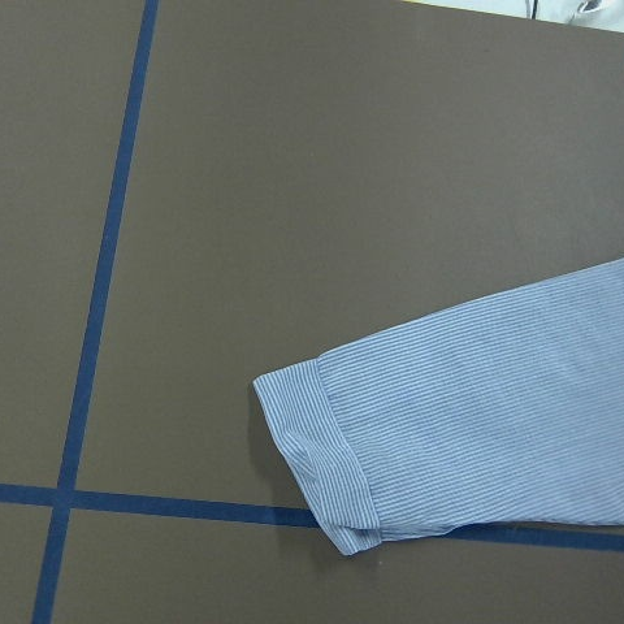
The true width of the cuff is four centimetres.
As far as I can tell, the cuff is thirty-five centimetres from the camera.
The length of the cuff is about eleven centimetres.
